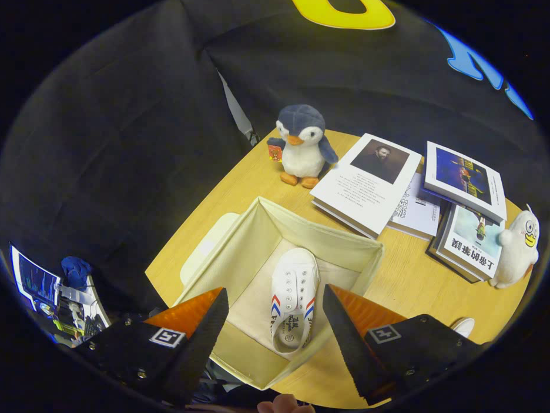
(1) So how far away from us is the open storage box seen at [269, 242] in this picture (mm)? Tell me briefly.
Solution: Estimated at 365 mm.
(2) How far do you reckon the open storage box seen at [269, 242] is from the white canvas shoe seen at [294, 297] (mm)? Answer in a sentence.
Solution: I'd say 132 mm.
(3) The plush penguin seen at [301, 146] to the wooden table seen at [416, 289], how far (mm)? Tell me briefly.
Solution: Straight line: 418 mm.
